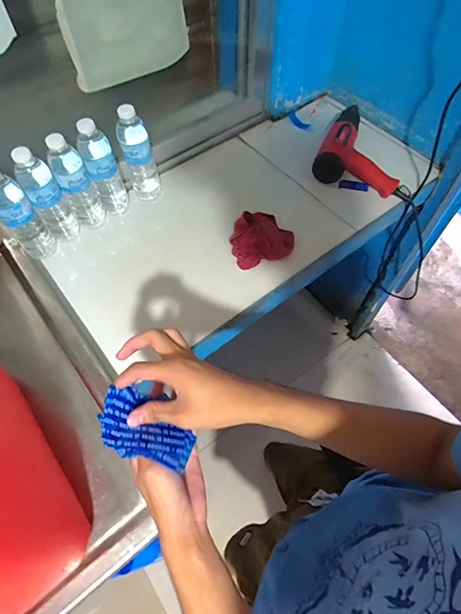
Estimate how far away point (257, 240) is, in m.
0.755
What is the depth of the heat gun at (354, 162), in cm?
91.8
